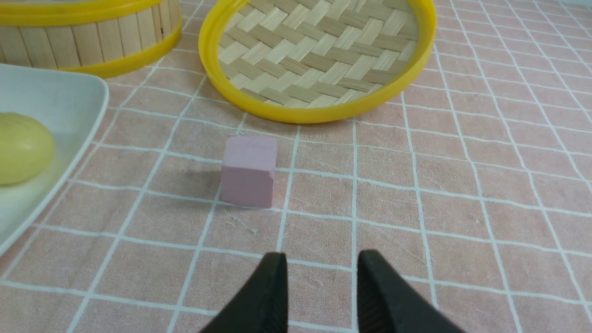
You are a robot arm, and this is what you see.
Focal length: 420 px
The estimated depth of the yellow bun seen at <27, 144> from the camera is 26.0 centimeters.
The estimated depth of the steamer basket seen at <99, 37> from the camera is 35.9 centimeters.
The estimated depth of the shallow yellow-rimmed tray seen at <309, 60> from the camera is 41.5 centimeters.
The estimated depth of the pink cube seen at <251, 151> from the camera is 27.7 centimeters.
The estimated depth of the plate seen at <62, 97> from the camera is 33.3 centimeters.
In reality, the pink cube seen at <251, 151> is 3.3 centimeters wide.
